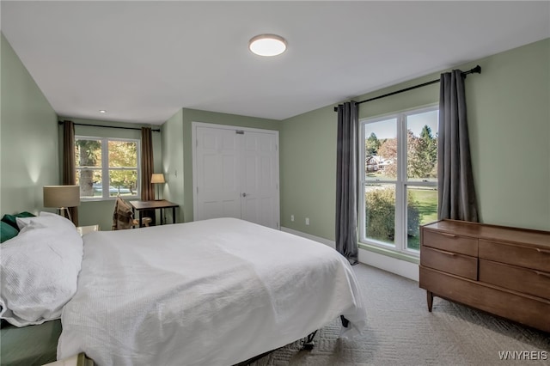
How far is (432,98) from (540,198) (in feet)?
4.68

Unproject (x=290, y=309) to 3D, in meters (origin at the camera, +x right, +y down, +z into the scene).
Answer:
(0.10, 0.82, 1.64)

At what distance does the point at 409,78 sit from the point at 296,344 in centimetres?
314

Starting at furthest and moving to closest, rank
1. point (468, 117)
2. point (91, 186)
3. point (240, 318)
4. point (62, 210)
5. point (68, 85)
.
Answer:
1. point (91, 186)
2. point (62, 210)
3. point (68, 85)
4. point (468, 117)
5. point (240, 318)

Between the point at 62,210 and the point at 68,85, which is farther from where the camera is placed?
the point at 62,210

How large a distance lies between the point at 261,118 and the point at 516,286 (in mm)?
4417

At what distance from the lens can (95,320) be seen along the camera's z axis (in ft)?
3.77

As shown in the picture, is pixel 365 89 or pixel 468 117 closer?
pixel 468 117

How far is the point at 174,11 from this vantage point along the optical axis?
1763mm

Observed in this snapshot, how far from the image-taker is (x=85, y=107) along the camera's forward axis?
4293 mm

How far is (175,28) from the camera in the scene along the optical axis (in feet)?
6.45

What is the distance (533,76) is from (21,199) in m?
4.92

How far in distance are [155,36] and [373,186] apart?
125 inches

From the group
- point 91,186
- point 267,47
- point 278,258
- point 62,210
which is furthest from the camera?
point 91,186

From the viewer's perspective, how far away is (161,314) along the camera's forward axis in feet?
4.17

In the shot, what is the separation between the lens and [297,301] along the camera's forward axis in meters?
1.69

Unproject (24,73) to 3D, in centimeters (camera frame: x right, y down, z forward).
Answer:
(-257, -112, 261)

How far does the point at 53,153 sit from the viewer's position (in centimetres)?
431

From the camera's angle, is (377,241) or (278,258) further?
(377,241)

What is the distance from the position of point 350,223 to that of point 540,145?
219 cm

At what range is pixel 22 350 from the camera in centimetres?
106

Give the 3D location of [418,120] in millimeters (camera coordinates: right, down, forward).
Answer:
(1797, -782, 3201)

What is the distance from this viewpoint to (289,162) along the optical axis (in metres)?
5.29
